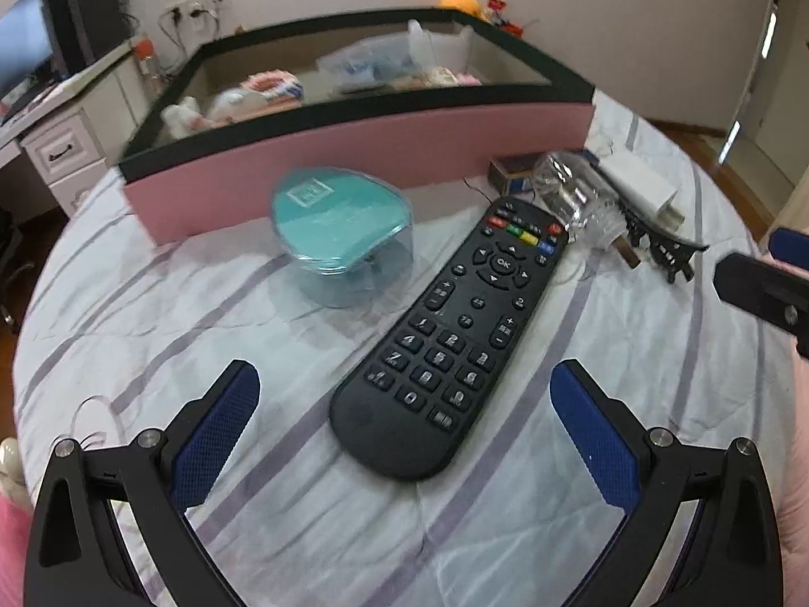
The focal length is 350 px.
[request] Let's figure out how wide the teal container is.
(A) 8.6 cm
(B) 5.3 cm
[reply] (B)
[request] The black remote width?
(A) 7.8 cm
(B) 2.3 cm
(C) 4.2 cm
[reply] (C)
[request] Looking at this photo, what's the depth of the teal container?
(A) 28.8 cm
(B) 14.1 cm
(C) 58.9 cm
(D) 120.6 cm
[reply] (B)
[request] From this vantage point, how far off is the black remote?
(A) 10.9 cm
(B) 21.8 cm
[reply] (A)
